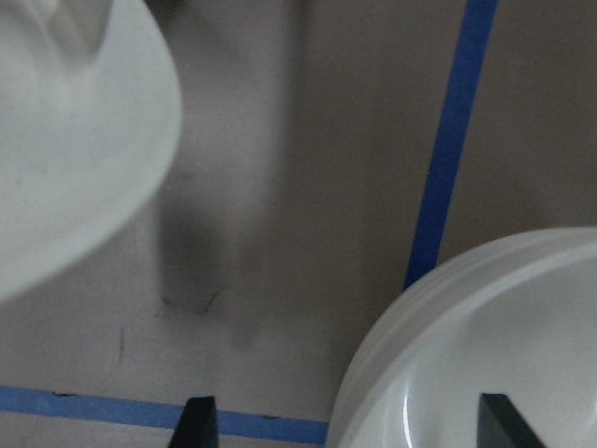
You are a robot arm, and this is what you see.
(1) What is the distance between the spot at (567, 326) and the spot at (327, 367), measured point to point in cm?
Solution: approx. 9 centimetres
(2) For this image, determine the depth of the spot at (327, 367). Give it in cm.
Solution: approx. 20 centimetres
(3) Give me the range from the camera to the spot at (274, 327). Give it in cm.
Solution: approx. 20 centimetres
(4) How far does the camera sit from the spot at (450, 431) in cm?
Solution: approx. 20 centimetres
